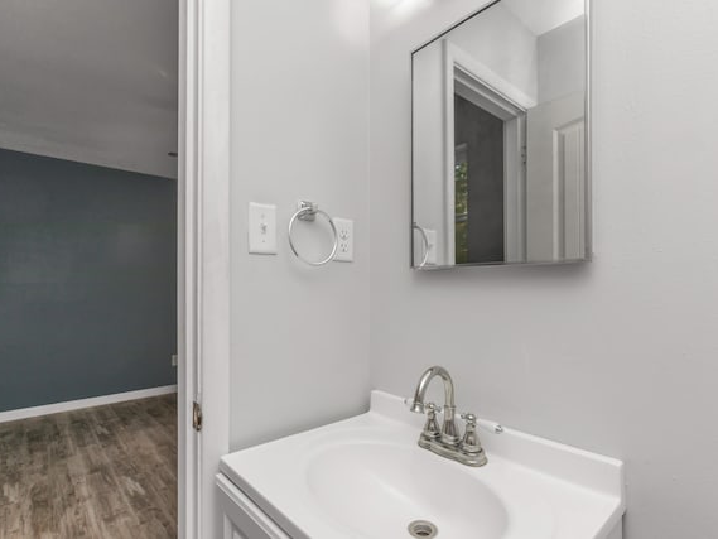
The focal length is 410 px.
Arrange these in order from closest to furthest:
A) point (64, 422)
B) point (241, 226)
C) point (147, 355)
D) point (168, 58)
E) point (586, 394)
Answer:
1. point (586, 394)
2. point (241, 226)
3. point (168, 58)
4. point (64, 422)
5. point (147, 355)

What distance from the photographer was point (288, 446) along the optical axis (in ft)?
3.04

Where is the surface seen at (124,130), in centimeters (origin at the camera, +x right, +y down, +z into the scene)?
(-177, -105, 305)

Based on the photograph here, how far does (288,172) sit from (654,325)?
822 mm

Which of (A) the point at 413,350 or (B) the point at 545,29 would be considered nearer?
(B) the point at 545,29

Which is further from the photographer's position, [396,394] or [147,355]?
[147,355]

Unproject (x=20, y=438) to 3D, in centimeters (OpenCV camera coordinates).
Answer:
(-243, 121, 289)

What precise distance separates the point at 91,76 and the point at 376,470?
8.65ft

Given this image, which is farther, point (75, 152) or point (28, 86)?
point (75, 152)

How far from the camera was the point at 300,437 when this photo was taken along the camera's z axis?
3.20 ft

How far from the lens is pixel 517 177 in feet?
2.91

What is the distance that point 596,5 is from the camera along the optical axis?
2.56 ft

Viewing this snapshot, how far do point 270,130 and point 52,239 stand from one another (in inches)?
133

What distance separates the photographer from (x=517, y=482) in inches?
30.7

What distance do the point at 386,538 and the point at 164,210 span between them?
3.96 meters

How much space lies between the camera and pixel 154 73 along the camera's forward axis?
2.35 meters

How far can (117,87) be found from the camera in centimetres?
247

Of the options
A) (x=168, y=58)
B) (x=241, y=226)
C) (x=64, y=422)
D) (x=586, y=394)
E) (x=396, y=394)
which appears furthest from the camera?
(x=64, y=422)

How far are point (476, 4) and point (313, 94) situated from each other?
0.44 meters

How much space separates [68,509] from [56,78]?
2337mm

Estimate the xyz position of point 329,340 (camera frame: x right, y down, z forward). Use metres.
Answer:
(-0.08, 0.19, 1.12)

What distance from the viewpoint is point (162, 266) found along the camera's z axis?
399 cm

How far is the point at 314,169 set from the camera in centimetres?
109
